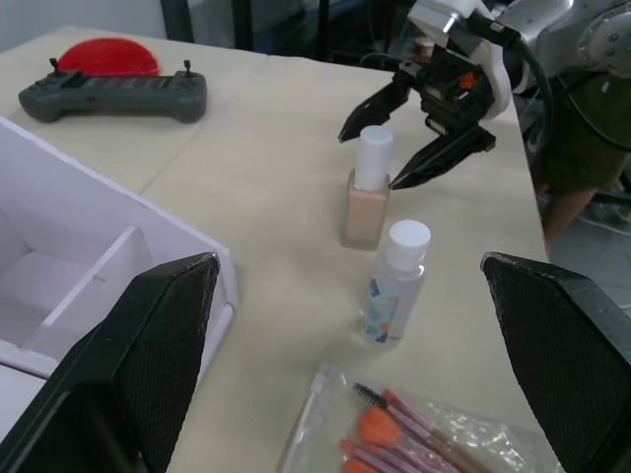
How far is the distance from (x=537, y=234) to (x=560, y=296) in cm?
34.7

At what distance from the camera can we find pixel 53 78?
486mm

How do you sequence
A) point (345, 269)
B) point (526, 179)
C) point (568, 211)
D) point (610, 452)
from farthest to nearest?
1. point (568, 211)
2. point (526, 179)
3. point (345, 269)
4. point (610, 452)

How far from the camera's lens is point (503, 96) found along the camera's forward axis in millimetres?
289

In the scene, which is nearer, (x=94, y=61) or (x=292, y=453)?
(x=292, y=453)

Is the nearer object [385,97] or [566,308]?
[566,308]

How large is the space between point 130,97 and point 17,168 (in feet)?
0.860

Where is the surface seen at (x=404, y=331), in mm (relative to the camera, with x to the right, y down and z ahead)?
(70, 72, 291)

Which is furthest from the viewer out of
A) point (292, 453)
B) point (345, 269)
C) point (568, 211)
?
point (568, 211)

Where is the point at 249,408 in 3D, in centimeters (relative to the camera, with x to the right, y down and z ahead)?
(-3.9, 11.0, 24.7)

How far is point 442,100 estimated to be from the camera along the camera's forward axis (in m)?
0.315

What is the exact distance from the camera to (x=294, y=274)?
327 mm

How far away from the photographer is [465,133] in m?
0.303

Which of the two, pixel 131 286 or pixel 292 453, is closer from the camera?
pixel 131 286

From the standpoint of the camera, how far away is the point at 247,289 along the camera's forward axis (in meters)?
0.315

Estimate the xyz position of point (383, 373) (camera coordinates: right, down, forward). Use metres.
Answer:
(0.049, 0.095, 0.266)

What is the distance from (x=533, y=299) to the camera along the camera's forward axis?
7.9 centimetres

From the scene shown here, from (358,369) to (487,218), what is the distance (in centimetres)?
21.2

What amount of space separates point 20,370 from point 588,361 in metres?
0.170

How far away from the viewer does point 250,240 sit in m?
0.353

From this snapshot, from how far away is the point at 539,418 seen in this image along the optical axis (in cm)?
7.6

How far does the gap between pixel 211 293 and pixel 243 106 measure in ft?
1.592

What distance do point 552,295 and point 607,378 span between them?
0.018 metres
